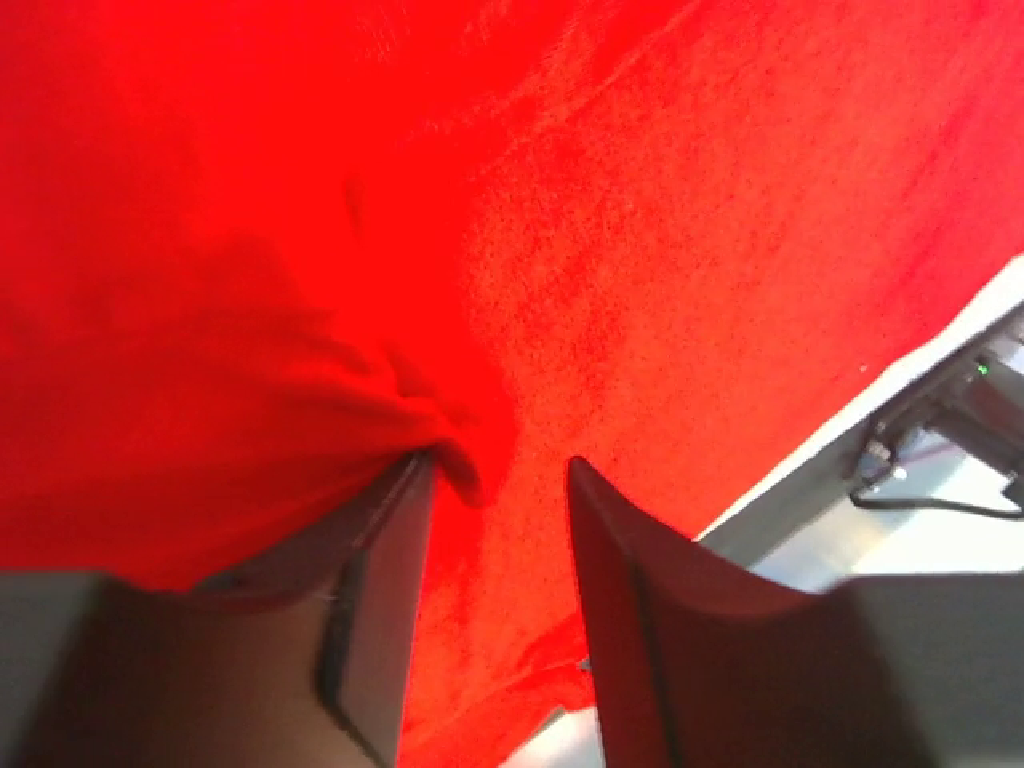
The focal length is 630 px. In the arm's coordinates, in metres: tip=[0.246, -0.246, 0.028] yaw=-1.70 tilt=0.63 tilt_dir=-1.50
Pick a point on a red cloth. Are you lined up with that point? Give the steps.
Red cloth: pixel (296, 224)
Spot straight below the gripper: (469, 439)
Offset right in the image ≈ -0.030 m
Offset up in the image ≈ 0.068 m
Image right, in the arm's axes = (cos(yaw), sin(yaw)) = (cos(-1.70), sin(-1.70)) = (-0.129, -0.992)
Image up, in the arm's axes = (-sin(yaw), cos(yaw)) = (0.992, -0.129)
Move = offset right × image right + offset up × image up = -0.030 × (-0.129, -0.992) + 0.068 × (0.992, -0.129) = (0.071, 0.021) m
New position = tip + move = (0.246, -0.246) + (0.071, 0.021) = (0.317, -0.225) m
Length of the move = √(0.071² + 0.021²) = 0.074 m
Lined up (within 0.02 m)? 0.074 ≥ 0.02, so no
